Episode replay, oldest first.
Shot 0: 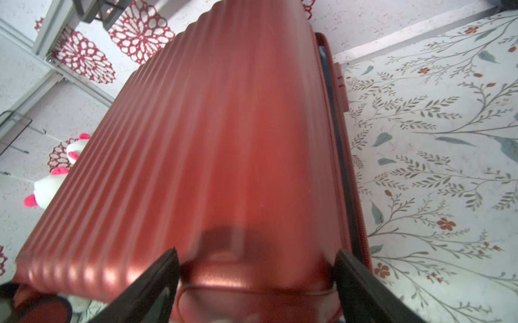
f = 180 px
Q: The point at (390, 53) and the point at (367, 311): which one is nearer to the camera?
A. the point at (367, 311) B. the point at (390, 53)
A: A
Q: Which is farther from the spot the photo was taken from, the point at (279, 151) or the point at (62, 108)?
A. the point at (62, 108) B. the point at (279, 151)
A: A
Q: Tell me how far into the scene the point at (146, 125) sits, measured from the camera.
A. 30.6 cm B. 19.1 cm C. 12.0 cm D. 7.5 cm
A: B
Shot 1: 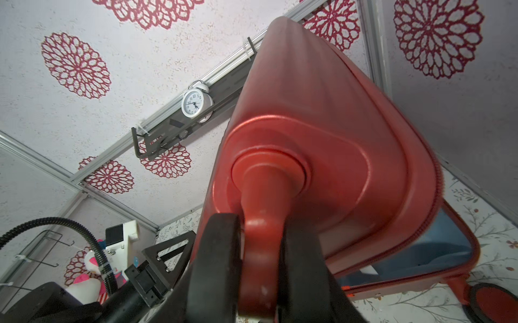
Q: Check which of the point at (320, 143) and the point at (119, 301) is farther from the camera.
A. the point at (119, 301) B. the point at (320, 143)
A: A
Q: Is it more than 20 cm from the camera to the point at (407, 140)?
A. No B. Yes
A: A
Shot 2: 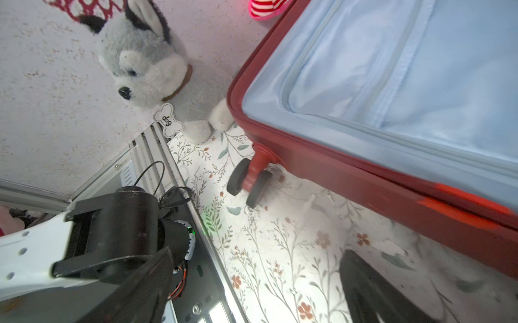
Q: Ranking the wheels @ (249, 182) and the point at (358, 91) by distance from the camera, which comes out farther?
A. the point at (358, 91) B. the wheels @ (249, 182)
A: B
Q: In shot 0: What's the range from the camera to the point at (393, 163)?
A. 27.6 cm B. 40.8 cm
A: A
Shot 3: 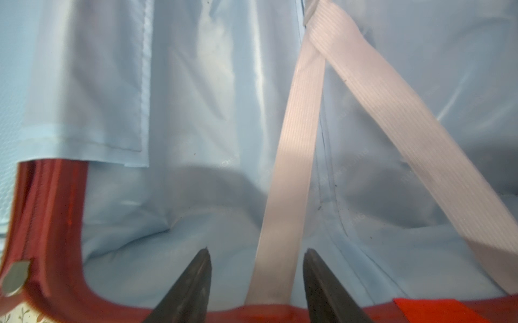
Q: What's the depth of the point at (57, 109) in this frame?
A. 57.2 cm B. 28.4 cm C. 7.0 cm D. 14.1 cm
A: C
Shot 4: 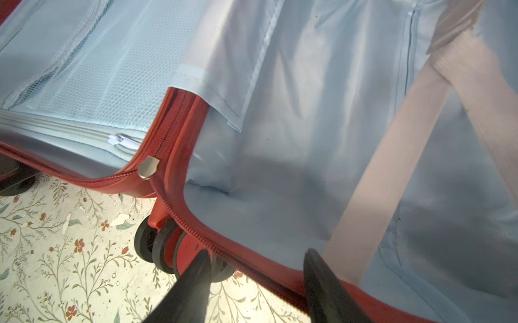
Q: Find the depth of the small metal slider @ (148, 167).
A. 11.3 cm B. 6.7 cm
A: A
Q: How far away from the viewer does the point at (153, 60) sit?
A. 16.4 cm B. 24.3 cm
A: A
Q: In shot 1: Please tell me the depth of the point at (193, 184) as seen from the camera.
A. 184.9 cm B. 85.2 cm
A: B
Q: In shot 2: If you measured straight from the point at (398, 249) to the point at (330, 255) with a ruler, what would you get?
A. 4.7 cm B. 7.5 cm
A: B
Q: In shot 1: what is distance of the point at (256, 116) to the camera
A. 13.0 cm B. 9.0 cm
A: B
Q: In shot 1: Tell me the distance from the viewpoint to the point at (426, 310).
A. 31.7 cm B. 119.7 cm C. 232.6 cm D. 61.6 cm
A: A
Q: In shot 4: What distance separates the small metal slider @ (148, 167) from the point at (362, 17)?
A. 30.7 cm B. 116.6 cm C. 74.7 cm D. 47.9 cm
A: A
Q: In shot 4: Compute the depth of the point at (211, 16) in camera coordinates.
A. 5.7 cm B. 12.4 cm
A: B
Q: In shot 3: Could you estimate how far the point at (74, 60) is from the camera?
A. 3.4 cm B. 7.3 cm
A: B
